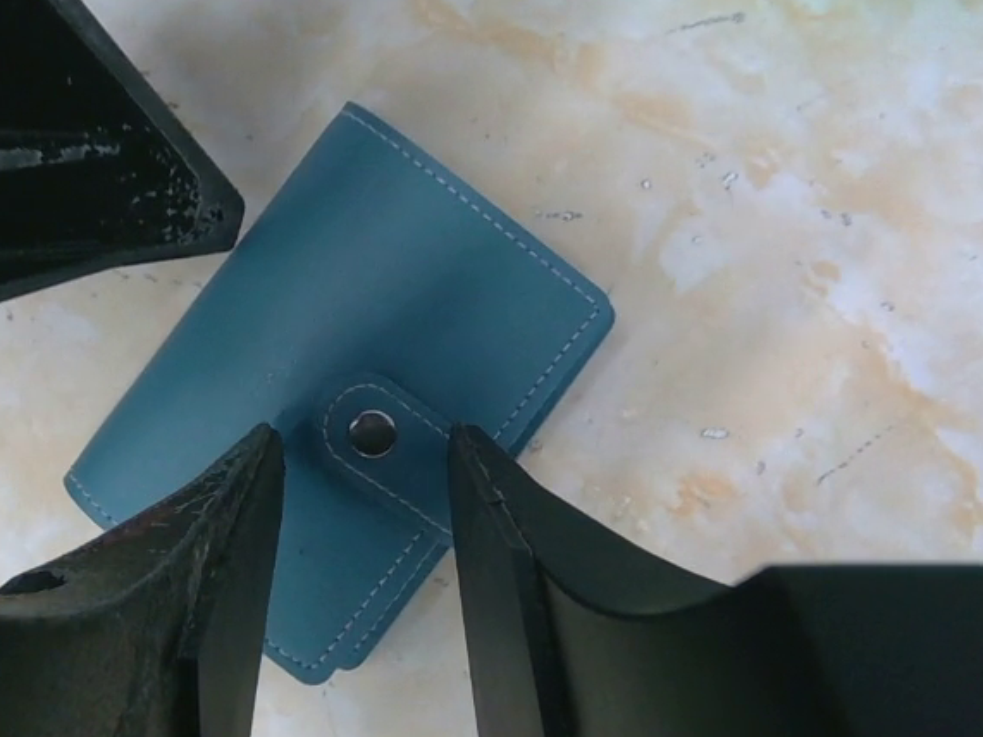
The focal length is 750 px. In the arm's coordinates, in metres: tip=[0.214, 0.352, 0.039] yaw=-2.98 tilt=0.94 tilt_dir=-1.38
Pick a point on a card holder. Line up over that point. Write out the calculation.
Card holder: pixel (381, 264)
Where the gripper would land: (369, 438)
Gap right in the picture ≈ 0.002 m
Gap up in the picture ≈ 0.036 m
Picture right, in the arm's axes = (cos(yaw), sin(yaw)) = (cos(-2.98), sin(-2.98)) = (-0.987, -0.161)
Picture up, in the arm's axes = (-sin(yaw), cos(yaw)) = (0.161, -0.987)
Move = gap right × picture right + gap up × picture up = 0.002 × (-0.987, -0.161) + 0.036 × (0.161, -0.987) = (0.004, -0.036) m
Goal = tip + move = (0.214, 0.352) + (0.004, -0.036) = (0.218, 0.316) m
Length of the move = √(0.004² + (-0.036)²) = 0.036 m
Lined up before moving (within 0.02 m)? 0.036 ≥ 0.02, so no
